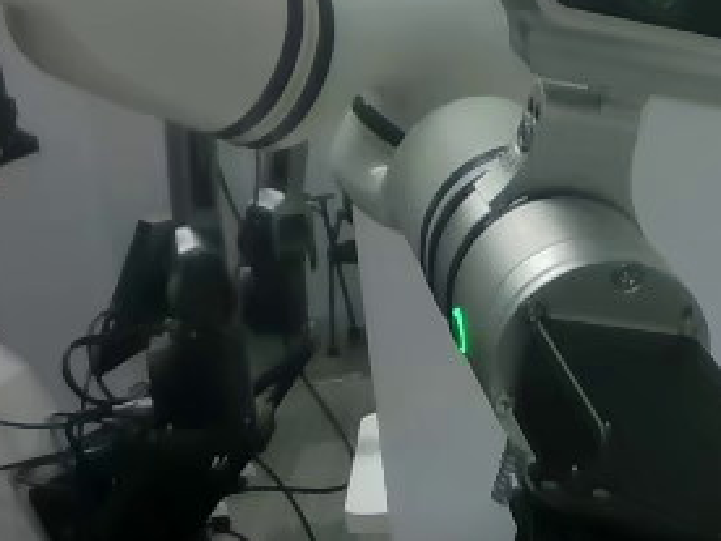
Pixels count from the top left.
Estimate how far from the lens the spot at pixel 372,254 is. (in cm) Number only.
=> 78
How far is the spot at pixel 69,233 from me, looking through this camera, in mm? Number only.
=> 2684
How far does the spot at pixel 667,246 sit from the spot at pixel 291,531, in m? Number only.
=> 2.26
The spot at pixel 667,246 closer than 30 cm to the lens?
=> no
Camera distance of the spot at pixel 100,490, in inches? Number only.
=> 73
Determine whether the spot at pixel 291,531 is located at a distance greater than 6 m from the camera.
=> no
